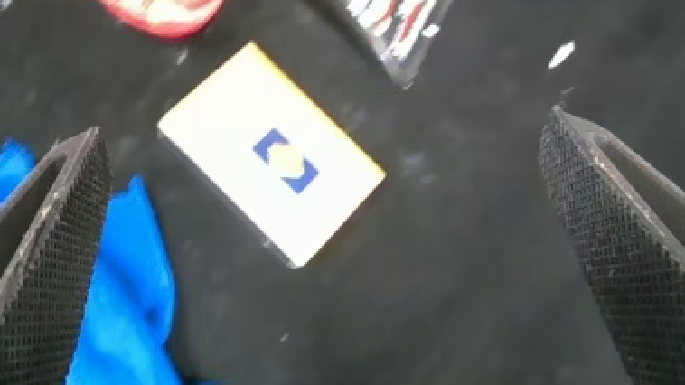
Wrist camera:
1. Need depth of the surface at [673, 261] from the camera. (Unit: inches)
3.4 inches.
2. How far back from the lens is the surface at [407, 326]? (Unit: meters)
0.302 meters.
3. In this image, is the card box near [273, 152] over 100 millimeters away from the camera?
Yep.
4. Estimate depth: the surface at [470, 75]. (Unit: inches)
13.7 inches.
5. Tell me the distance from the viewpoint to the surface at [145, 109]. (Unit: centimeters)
28.3 centimeters.
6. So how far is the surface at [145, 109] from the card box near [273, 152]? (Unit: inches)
2.7 inches.
